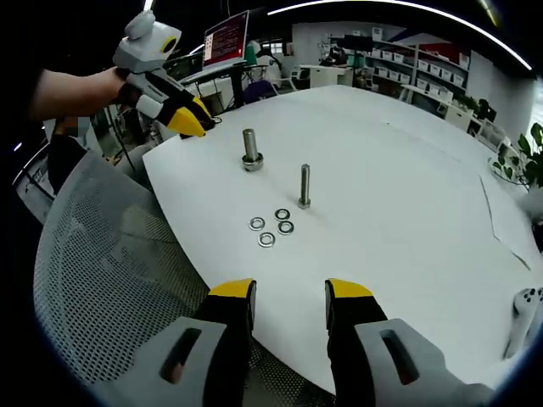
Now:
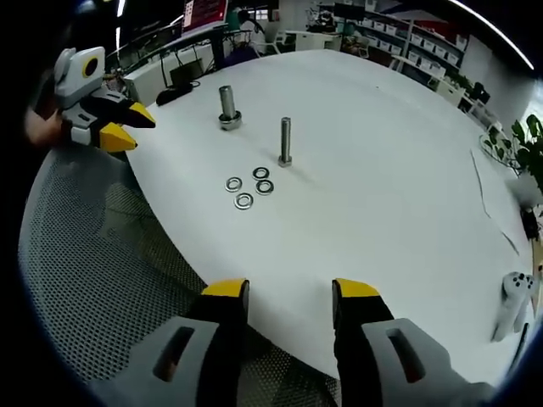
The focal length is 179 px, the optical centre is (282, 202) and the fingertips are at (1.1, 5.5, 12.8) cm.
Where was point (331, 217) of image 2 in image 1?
[346, 254]
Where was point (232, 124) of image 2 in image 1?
[254, 166]
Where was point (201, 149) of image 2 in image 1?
[225, 188]
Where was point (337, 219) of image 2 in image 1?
[351, 255]
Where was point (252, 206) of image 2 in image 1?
[274, 244]
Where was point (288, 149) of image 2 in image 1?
[308, 193]
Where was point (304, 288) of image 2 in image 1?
[308, 306]
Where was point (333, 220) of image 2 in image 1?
[347, 256]
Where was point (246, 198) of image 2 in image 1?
[268, 237]
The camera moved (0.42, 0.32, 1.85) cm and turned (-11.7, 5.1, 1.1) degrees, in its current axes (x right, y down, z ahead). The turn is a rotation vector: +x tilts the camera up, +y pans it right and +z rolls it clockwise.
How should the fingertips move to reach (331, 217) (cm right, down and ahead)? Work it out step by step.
Same point in image 1: (346, 254)
Lens distortion: small
With the camera's turn undone = (346, 254) rotated by (11.7, -5.1, -1.1) degrees = (327, 214)
Parallax in x = 327 - 331 = -4 px, too small to triangulate
Estimated depth ≈ 17.1 cm
Right of the camera = (x - centre x) * depth / focal length = (331 - 282) * 17.1 / 179 = 4.7 cm
Down from the camera = (y - centre y) * depth / focal length = (217 - 202) * 17.1 / 179 = 1.4 cm
Offset = (right, down, depth) - fingertips = (4.7, 1.4, 17.1) - (1.1, 5.5, 12.8) = (3.6, -4.1, 4.3) cm
Between the fingers? no
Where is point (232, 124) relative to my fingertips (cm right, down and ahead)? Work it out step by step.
Same point in image 1: (254, 166)
Lens distortion: small
With the camera's turn undone = (254, 166) rotated by (11.7, -5.1, -1.1) degrees = (234, 125)
Parallax in x = 234 - 232 = 2 px, too small to triangulate
Estimated depth ≈ 24.3 cm
Right of the camera ≈ -7.6 cm
Down from the camera ≈ -11.7 cm
Offset = (right, down, depth) - fingertips = (-7.6, -11.7, 24.3) - (1.1, 5.5, 12.8) = (-8.7, -17.2, 11.5) cm
Between the fingers? no
